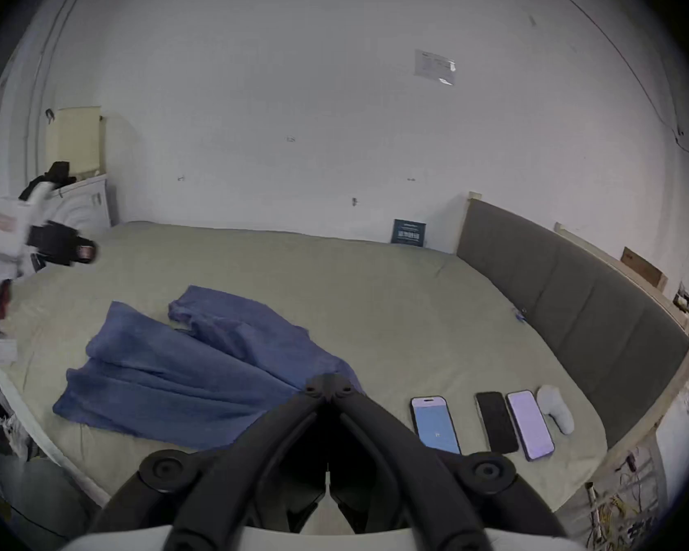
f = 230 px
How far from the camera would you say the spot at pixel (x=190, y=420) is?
Somewhere near 25.1cm.

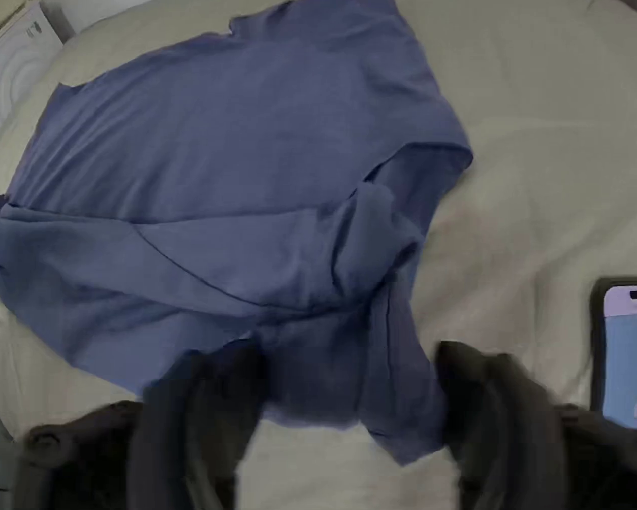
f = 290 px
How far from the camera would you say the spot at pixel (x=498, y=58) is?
Somewhere near 17.9cm.

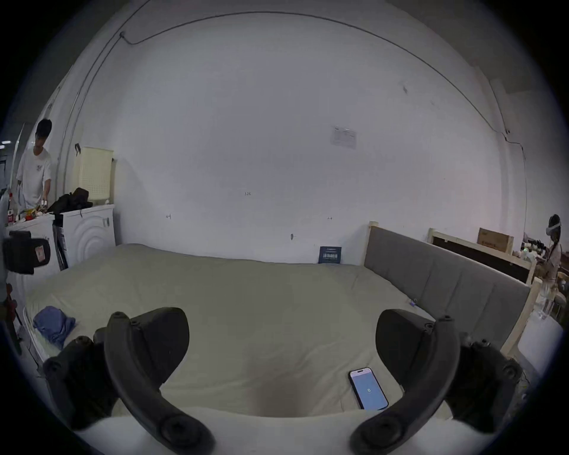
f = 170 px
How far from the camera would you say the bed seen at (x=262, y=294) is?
Somewhere near 72.5cm.

